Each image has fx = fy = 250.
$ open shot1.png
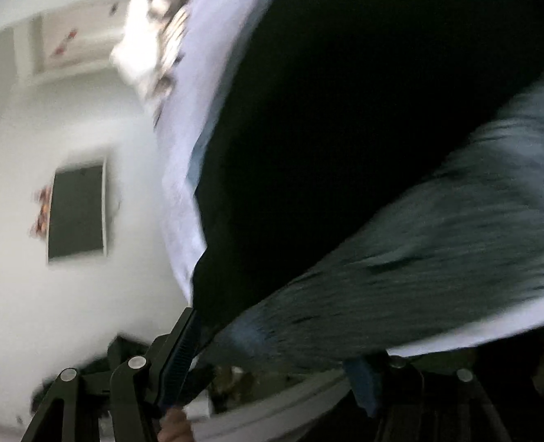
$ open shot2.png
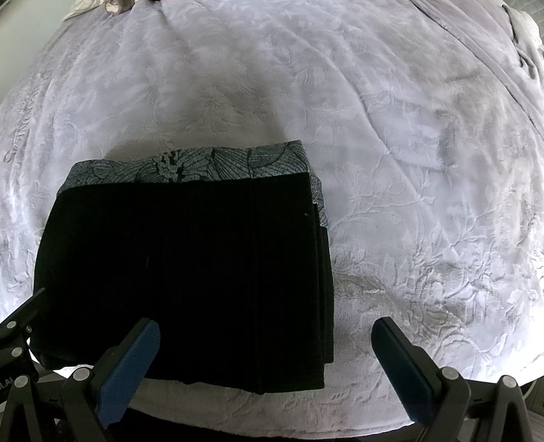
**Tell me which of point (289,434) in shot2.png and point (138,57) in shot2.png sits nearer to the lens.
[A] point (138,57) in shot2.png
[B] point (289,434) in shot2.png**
[B] point (289,434) in shot2.png

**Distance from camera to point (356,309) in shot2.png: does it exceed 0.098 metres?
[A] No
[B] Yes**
[B] Yes

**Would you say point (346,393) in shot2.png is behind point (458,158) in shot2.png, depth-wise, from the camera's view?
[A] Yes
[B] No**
[B] No

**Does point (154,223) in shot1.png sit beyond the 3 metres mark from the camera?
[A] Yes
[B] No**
[B] No

